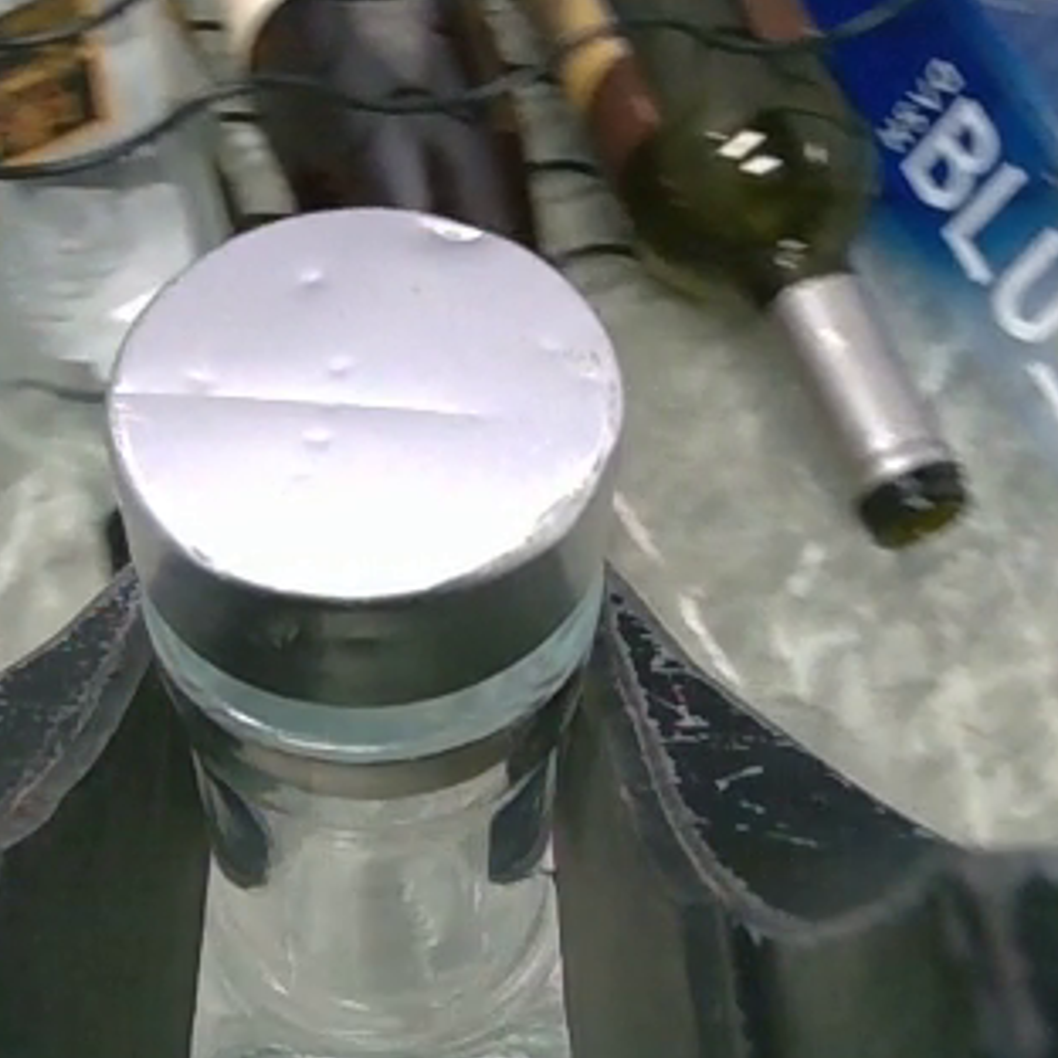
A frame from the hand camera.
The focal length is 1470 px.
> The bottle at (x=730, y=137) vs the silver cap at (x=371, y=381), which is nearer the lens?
The silver cap is closer to the camera.
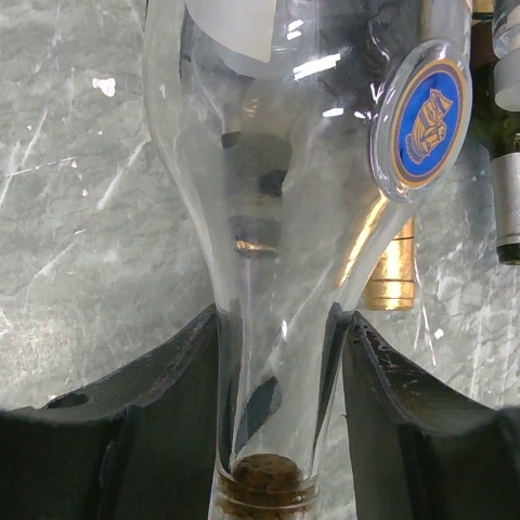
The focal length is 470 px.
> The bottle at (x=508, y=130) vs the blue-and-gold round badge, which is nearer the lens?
The blue-and-gold round badge is closer to the camera.
